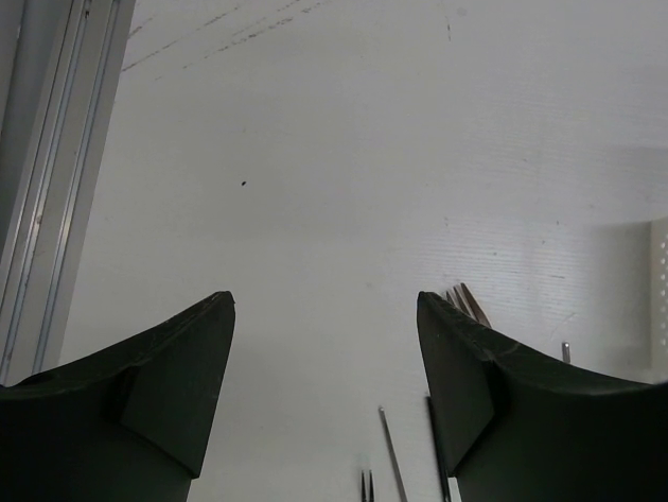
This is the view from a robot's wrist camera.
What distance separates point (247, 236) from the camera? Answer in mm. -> 349
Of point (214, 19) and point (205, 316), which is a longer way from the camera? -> point (214, 19)
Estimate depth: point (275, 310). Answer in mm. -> 337
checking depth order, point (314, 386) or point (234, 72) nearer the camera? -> point (314, 386)
